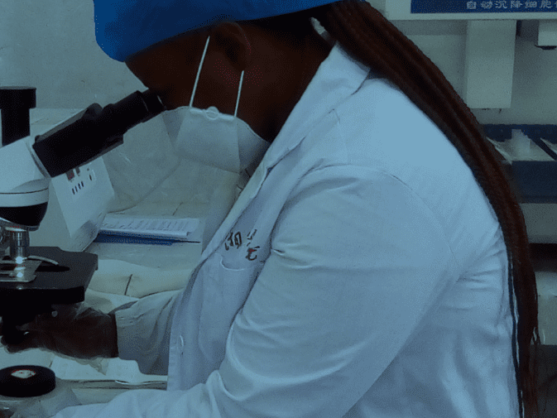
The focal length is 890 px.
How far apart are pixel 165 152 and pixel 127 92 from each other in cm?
20

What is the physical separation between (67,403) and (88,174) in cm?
32

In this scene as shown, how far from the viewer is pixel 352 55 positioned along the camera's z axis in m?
0.88

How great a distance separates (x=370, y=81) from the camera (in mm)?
876

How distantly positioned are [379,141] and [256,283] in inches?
6.5

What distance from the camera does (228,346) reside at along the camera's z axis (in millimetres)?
824

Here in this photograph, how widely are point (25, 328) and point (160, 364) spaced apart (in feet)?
0.62

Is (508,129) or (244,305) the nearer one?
(244,305)

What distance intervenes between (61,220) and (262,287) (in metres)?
1.13

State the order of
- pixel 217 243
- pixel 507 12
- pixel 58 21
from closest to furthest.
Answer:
1. pixel 217 243
2. pixel 507 12
3. pixel 58 21

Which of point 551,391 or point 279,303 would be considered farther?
point 551,391

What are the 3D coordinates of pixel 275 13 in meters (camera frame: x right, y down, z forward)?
(0.00, -0.18, 0.83)

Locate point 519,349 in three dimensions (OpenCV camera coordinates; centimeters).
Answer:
(23, 14, 91)

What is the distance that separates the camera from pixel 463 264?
0.80m

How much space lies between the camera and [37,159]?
906 mm

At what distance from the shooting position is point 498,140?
5.66 ft

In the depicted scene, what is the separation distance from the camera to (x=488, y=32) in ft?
5.41

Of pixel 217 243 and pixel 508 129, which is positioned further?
pixel 508 129

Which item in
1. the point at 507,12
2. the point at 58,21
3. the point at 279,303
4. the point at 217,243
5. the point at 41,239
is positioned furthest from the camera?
the point at 58,21

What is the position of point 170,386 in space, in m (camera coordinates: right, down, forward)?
(-0.12, 0.20, 0.98)

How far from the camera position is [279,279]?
77cm

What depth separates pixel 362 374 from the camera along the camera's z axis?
2.54 feet

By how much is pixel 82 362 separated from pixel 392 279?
2.29 feet
